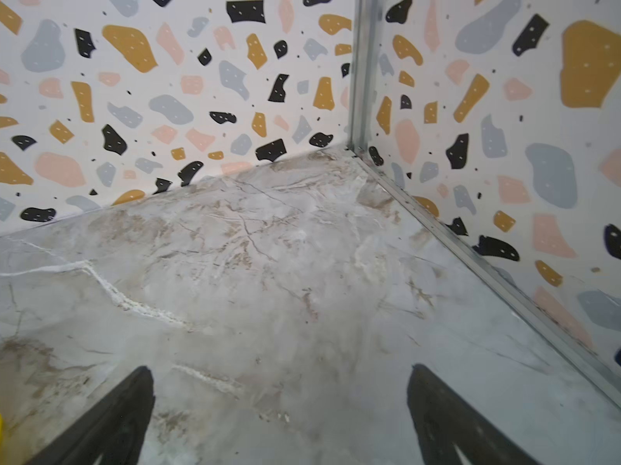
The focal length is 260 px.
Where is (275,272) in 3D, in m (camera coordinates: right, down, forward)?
(-0.040, 0.041, 0.287)

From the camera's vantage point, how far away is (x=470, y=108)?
0.322 metres

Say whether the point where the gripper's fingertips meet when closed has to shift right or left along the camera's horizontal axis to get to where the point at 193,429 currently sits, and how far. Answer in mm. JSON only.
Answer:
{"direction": "left", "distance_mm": 75}

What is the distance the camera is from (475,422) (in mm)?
73

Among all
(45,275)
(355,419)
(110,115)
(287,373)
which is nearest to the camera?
(355,419)

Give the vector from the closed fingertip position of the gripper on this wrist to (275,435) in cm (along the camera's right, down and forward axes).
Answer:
(-1.4, 8.6, 9.2)

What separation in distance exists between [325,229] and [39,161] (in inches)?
16.77

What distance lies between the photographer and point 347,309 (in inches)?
10.06

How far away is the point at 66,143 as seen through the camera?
343 millimetres

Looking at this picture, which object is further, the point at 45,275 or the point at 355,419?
the point at 45,275

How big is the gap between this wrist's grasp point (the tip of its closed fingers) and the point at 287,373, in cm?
13.5

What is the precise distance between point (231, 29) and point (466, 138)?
33.6cm

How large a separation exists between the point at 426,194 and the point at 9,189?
630 millimetres

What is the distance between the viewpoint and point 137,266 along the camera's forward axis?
0.295 metres

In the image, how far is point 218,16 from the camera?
1.110 feet

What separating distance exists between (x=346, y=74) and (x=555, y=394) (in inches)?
17.73

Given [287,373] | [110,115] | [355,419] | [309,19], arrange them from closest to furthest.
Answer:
[355,419], [287,373], [110,115], [309,19]

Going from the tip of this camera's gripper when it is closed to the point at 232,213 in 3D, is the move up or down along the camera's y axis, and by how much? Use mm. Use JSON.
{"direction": "up", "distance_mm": 74}

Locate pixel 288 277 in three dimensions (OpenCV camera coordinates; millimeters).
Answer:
(-25, 45, 281)

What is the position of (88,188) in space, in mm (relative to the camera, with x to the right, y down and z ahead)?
(-363, -67, 387)

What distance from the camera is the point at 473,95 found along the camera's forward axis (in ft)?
1.034

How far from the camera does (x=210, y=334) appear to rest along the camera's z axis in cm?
23.7

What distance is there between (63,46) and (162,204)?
0.213 m

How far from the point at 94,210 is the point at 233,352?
370 millimetres

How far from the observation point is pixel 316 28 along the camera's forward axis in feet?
1.298

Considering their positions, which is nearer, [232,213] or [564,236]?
[564,236]

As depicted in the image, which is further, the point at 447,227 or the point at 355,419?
the point at 447,227
